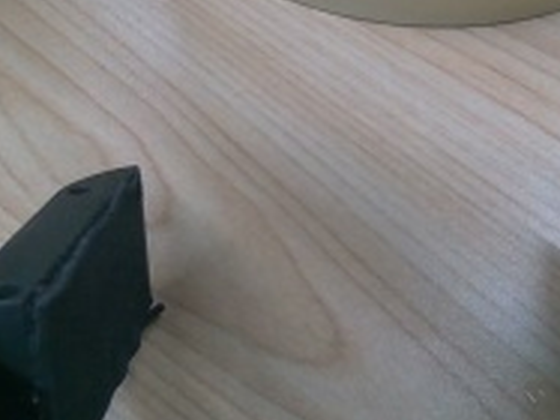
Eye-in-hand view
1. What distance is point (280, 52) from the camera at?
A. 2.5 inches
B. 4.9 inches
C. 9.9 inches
B. 4.9 inches
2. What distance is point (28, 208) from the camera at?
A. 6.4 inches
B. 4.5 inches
B. 4.5 inches
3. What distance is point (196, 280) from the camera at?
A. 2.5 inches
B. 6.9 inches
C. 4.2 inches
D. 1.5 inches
C. 4.2 inches
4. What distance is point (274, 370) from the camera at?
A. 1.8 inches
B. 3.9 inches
B. 3.9 inches
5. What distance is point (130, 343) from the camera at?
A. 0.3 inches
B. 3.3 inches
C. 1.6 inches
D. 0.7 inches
B. 3.3 inches
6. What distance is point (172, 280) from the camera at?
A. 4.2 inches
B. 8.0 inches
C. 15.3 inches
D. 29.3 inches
A. 4.2 inches
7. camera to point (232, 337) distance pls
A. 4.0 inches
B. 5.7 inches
A. 4.0 inches
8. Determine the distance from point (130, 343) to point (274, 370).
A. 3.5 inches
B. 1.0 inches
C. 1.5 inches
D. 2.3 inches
B. 1.0 inches
